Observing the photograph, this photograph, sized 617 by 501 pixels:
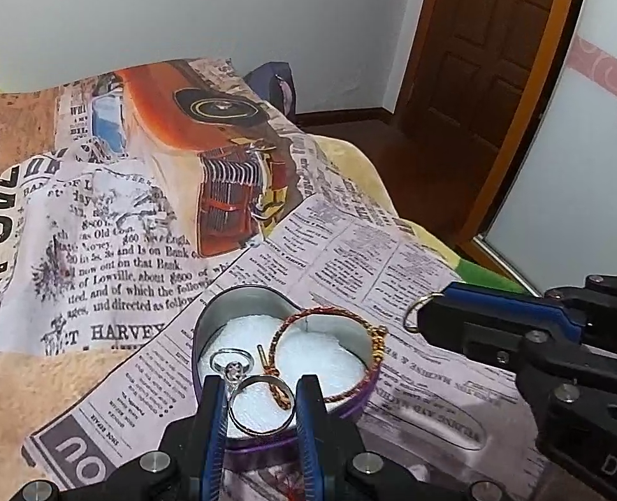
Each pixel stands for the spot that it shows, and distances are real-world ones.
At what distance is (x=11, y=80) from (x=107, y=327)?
4.014 ft

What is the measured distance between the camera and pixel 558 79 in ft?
2.859

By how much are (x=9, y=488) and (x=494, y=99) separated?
196.6cm

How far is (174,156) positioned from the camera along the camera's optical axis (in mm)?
355

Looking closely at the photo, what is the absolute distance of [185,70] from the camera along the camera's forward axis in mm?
636

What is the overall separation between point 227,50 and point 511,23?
1.246 metres

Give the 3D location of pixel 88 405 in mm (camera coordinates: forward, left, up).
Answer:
(175, 118, -82)

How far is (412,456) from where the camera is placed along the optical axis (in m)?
0.176

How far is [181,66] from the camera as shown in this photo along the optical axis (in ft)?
2.098

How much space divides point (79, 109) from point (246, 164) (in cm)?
39.1

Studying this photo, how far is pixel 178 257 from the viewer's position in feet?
0.884

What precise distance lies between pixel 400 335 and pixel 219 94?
53.3cm

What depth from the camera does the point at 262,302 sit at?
0.226 m

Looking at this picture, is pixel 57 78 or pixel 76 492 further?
pixel 57 78

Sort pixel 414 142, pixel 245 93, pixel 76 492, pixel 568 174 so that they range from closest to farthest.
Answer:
pixel 76 492, pixel 245 93, pixel 568 174, pixel 414 142

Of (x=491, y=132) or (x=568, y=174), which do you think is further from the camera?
(x=491, y=132)

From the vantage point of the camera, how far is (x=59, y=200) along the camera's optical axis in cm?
24.4

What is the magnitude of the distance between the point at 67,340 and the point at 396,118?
86.08 inches

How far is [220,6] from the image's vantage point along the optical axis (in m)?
1.226

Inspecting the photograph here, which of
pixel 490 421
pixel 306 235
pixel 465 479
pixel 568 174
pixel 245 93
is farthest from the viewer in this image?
pixel 568 174

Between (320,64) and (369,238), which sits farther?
(320,64)

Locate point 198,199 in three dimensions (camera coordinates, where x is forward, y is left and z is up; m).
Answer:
(0.306, 0.088, 0.042)

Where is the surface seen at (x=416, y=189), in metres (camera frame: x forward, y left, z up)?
(1.670, -0.477, 0.272)
